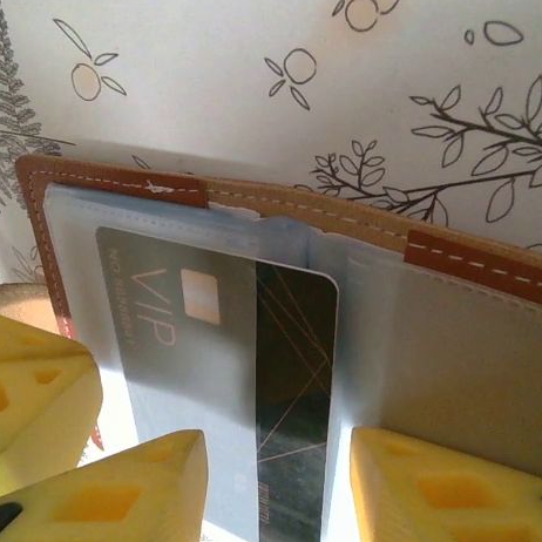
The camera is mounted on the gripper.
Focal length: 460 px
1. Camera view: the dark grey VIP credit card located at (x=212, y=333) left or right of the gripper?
left
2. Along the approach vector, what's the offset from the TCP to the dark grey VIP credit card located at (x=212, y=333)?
13 mm
